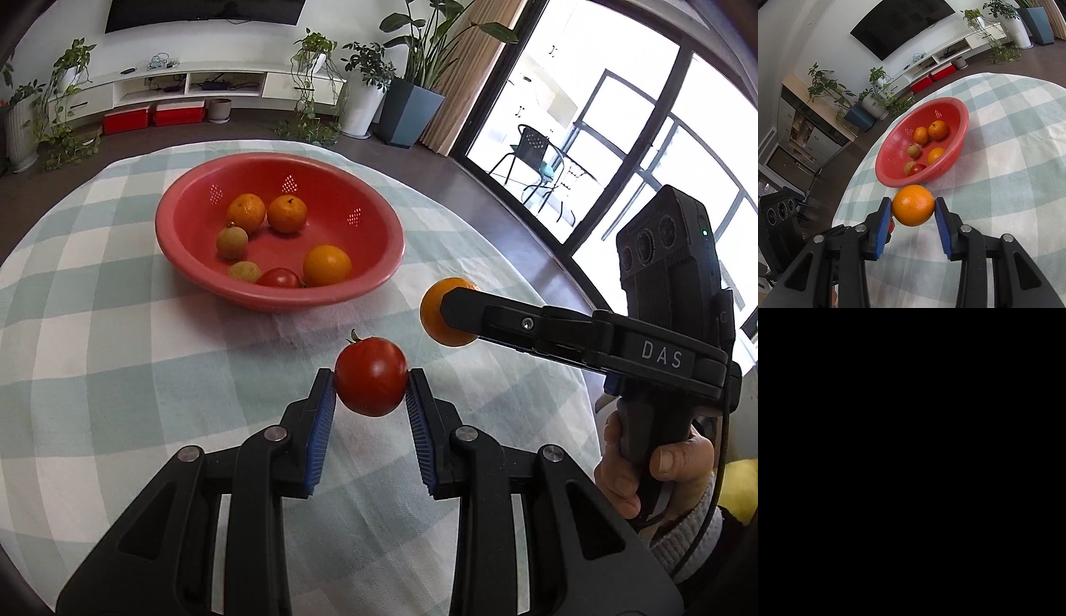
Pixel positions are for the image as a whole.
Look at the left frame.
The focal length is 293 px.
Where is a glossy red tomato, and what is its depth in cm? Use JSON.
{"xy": [370, 383], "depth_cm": 10.9}
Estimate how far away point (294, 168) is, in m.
0.267
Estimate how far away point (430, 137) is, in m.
2.282
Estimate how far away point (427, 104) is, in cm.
181.4
